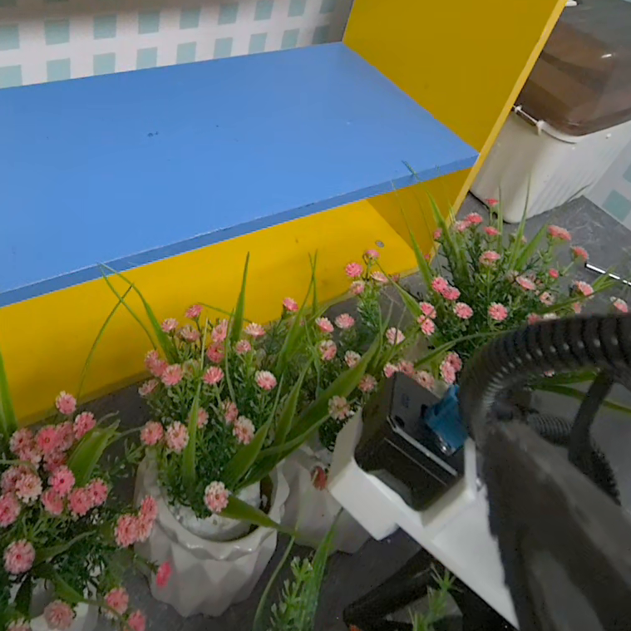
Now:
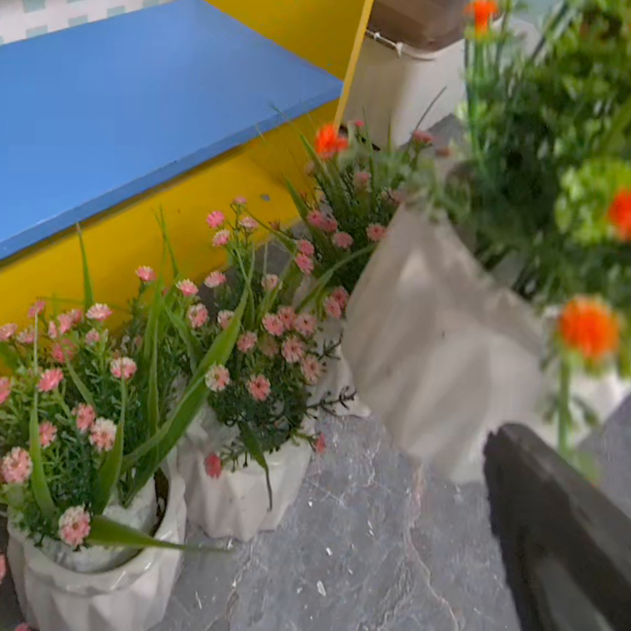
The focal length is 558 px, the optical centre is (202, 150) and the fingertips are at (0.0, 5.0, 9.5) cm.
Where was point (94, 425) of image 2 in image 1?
[237, 420]
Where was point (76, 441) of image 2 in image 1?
[221, 429]
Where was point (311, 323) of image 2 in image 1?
[427, 381]
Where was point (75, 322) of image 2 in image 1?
[230, 333]
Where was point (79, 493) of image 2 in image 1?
[215, 471]
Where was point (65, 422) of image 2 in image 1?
[215, 412]
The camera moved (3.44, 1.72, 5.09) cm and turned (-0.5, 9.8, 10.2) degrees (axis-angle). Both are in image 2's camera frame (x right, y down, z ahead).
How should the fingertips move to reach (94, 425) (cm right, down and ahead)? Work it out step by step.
In image 1: (237, 420)
Lens distortion: small
Without the rotation = (237, 420) rotated by (0.5, -9.8, -10.2) degrees = (189, 411)
Disparity in x = 189 - 94 = 95 px
Pixels from centre = 189 - 202 = -13 px
Depth = (focal length * move right - pixels from centre * move ahead) / disparity = (558 * 3.44 - (-13) * 5.09) / 95 = (1919.52 - (-66.17)) / 95 = 1985.69 / 95 = 20.9 cm
Right of the camera: about -4.0 cm
Down from the camera: about 9.7 cm
Offset = (right, down, depth) - fingertips = (-4.0, 9.7, 20.9) - (0.0, 5.0, 9.5) = (-4.0, 4.7, 11.4) cm
If I closed now, would that point be between the fingertips? no
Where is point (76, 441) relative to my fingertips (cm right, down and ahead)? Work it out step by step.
In image 1: (221, 429)
Lens distortion: small
Without the rotation = (221, 429) rotated by (0.5, -9.8, -10.2) degrees = (175, 424)
Disparity in x = 175 - 76 = 99 px
Pixels from centre = 175 - 202 = -27 px
Depth = (focal length * move right - pixels from centre * move ahead) / disparity = (558 * 3.44 - (-27) * 5.09) / 99 = (1919.52 - (-137.43)) / 99 = 2056.95 / 99 = 20.8 cm
Right of the camera: about -4.7 cm
Down from the camera: about 10.2 cm
Offset = (right, down, depth) - fingertips = (-4.7, 10.2, 20.8) - (0.0, 5.0, 9.5) = (-4.7, 5.2, 11.3) cm
If I closed now, would that point be between the fingertips? no
